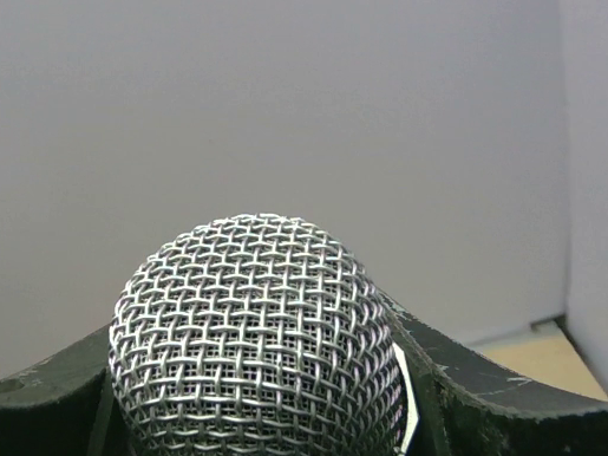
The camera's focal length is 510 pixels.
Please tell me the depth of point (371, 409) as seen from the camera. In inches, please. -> 3.1 in
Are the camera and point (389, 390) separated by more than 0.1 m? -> no
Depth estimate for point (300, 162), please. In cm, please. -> 68.2 cm
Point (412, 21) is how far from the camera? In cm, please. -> 60.2 cm
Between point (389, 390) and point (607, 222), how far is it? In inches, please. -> 26.2 in
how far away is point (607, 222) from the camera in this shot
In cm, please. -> 64.3 cm
